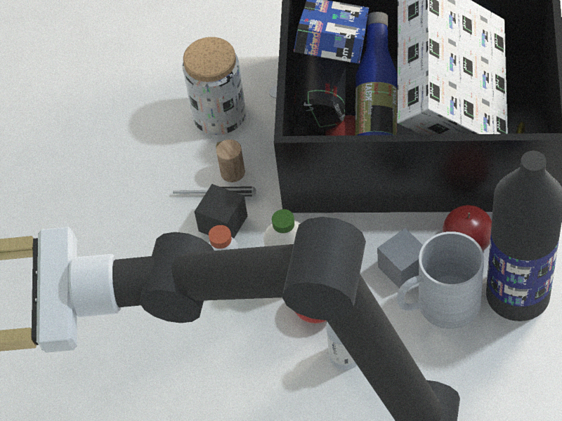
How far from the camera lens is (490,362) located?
1938 mm

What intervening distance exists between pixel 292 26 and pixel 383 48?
0.15 metres

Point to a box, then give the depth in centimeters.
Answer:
(331,30), 198.2 centimeters

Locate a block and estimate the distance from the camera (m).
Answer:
(400,257), 1.982 m

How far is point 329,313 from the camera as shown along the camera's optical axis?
1440mm

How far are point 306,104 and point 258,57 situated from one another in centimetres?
24.9

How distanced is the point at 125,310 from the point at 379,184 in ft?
1.31

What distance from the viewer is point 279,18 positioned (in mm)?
2314

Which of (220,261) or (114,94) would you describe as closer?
(220,261)

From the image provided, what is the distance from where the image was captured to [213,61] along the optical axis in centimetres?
208.9

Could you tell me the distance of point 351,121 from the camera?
2.10 metres

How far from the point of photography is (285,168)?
2.01m

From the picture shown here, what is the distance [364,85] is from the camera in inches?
81.23

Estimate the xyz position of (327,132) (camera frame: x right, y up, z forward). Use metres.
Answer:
(0.068, 0.114, 2.108)

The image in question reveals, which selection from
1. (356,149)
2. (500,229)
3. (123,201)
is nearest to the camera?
(500,229)

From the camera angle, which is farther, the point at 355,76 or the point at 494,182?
the point at 355,76

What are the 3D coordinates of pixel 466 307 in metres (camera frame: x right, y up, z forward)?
(0.248, -0.130, 1.933)

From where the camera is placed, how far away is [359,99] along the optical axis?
2.06m

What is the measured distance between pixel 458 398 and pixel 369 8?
2.293 feet
